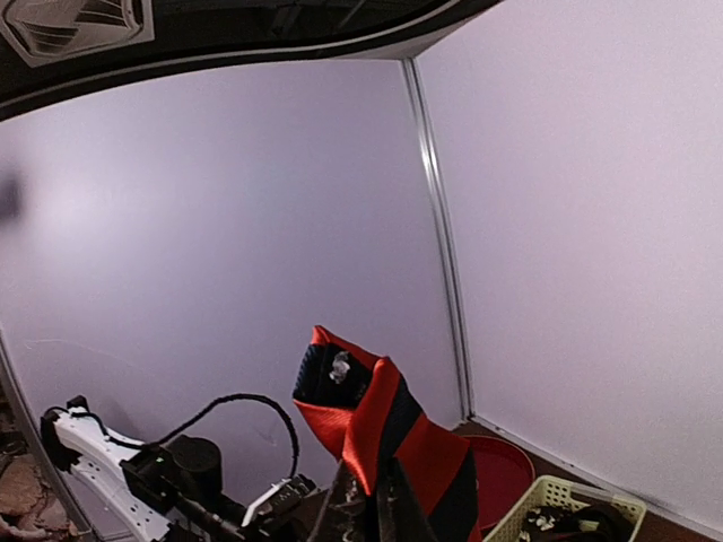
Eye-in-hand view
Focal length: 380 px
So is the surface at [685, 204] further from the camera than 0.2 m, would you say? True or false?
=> true
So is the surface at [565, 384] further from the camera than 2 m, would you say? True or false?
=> false
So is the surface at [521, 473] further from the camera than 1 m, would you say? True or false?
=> false
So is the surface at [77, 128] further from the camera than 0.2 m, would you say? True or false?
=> true
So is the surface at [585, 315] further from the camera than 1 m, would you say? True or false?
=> false
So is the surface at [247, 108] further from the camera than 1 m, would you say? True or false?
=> false
